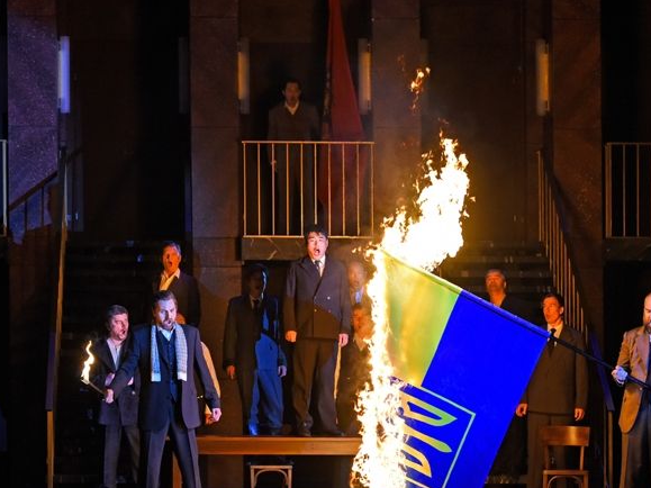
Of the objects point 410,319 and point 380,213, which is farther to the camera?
point 380,213

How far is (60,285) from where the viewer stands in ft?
49.5

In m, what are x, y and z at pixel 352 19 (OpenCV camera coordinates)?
(0.31, -2.60, 17.41)

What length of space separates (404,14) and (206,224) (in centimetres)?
320

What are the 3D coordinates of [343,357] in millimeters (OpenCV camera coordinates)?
(163, 1029, 13659)

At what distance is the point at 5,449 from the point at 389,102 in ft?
19.4

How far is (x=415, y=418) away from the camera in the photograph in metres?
10.7

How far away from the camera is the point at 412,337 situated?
10.7 meters

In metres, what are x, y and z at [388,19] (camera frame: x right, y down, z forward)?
(0.69, -2.48, 16.56)

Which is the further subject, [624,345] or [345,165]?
[345,165]

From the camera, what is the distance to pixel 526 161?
58.0 feet

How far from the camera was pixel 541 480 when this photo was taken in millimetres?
13682

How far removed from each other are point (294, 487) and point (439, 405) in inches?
240

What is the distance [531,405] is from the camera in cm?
1384

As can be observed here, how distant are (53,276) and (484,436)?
21.0ft

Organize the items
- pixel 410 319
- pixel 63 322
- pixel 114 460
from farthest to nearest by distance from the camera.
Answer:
pixel 63 322
pixel 114 460
pixel 410 319

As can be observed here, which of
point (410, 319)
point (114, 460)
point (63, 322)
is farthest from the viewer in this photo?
point (63, 322)

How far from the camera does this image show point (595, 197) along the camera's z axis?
1643cm

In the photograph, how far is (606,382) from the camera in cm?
1398

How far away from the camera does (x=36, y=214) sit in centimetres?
1599

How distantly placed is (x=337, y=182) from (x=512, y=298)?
10.4 feet

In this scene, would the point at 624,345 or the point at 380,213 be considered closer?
the point at 624,345

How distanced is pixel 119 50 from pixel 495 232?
16.2ft
